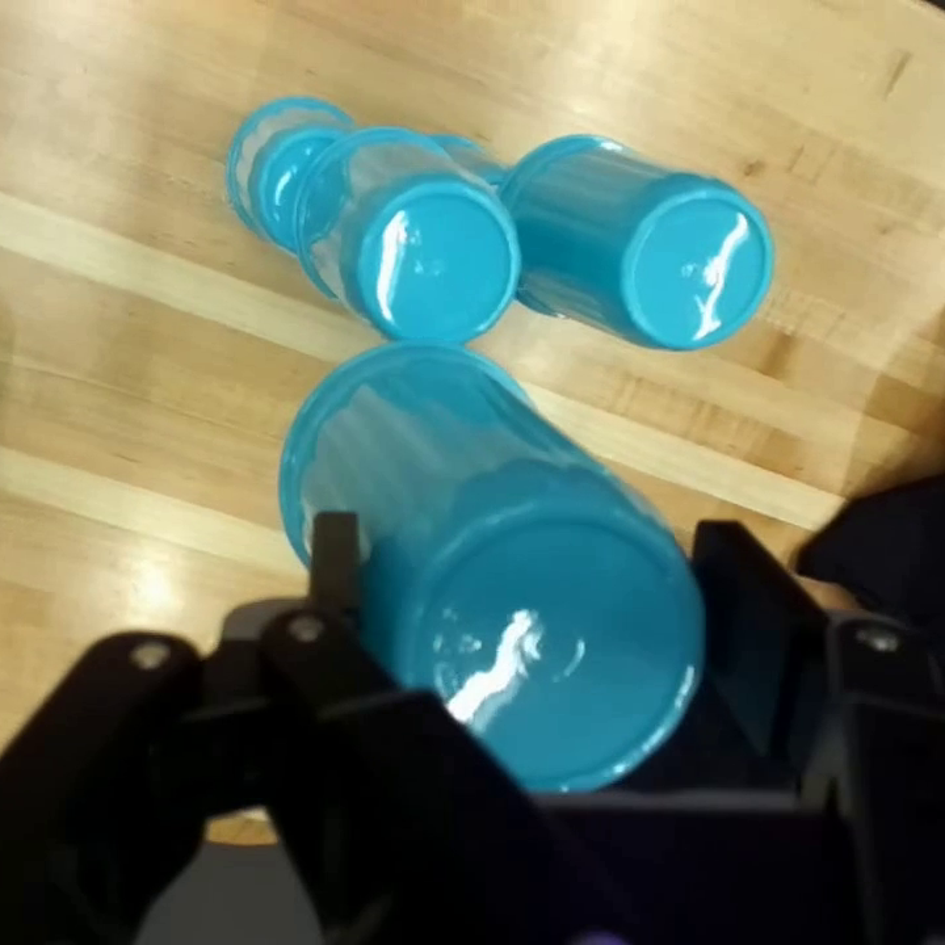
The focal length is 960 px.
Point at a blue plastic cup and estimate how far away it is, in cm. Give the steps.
Position in the image: (642, 238)
Opposite edges: (605, 328), (657, 169)
Apparent size = √((657 - 605)² + (328 - 169)²) = 167 px
Real size ≈ 5.3 cm
Distance = focal length × real size / apparent size = 960 × 5.3 / 167 = 30.5 cm
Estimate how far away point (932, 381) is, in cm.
57.8
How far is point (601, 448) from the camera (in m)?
0.56
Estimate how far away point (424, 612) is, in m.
0.15
